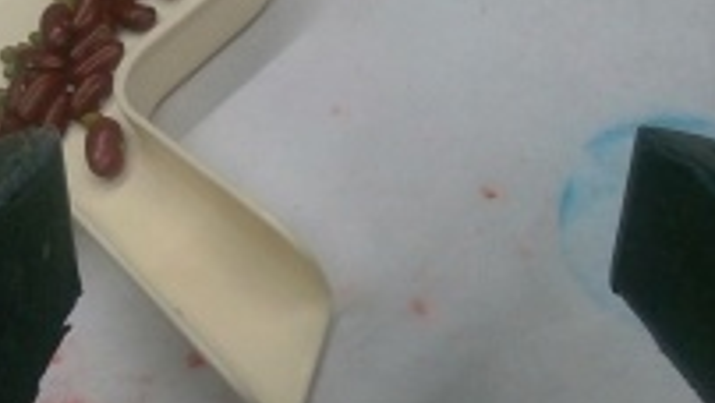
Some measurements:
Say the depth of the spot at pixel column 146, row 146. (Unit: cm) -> approx. 17.8cm
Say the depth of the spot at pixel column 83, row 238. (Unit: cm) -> approx. 17.4cm
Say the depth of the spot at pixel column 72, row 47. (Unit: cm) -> approx. 20.0cm
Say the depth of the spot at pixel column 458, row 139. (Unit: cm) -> approx. 17.1cm
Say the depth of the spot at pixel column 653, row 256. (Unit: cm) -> approx. 10.2cm
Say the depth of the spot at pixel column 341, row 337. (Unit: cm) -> approx. 15.1cm
